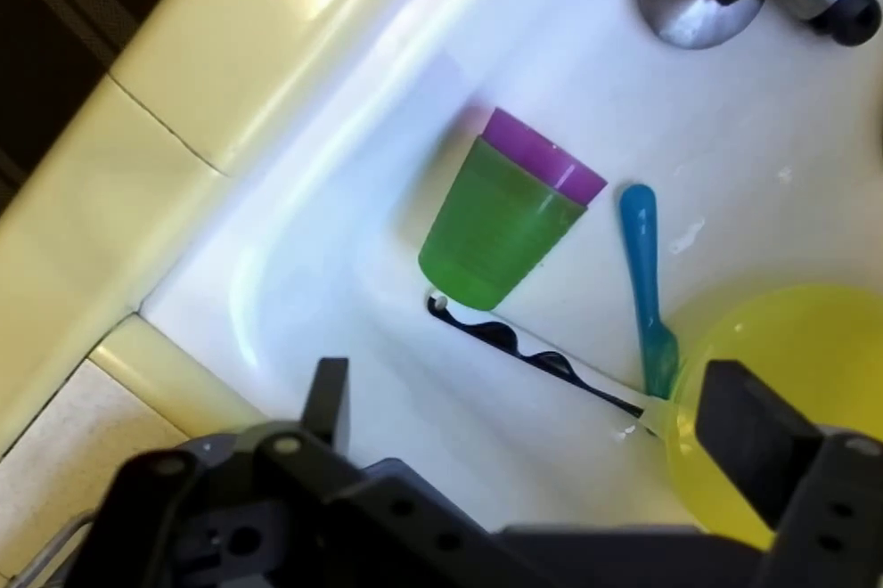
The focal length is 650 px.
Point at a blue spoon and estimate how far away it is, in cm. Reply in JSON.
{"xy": [643, 269], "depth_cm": 42.8}
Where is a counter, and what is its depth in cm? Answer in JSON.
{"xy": [46, 249], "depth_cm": 24.9}
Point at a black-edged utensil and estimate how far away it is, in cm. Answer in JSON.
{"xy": [527, 352], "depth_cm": 44.1}
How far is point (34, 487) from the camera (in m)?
0.28
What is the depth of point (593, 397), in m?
0.45
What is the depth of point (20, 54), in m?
1.11
